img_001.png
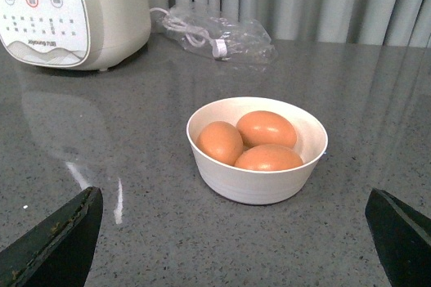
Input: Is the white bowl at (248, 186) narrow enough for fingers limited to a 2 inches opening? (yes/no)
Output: no
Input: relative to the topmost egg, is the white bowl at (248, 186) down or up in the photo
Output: down
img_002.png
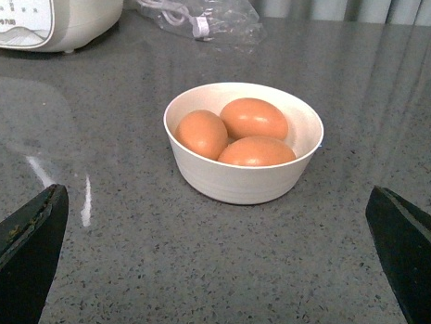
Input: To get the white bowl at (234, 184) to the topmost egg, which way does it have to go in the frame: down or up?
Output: up
